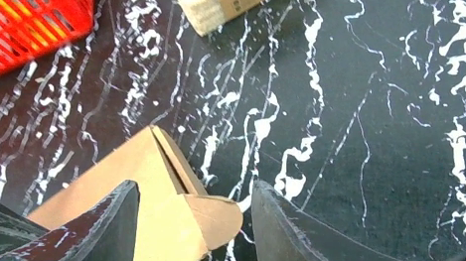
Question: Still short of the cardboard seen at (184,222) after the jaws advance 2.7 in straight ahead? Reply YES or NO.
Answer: NO.

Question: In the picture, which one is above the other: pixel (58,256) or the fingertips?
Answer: The fingertips.

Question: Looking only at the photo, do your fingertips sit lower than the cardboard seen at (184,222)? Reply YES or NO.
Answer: NO.

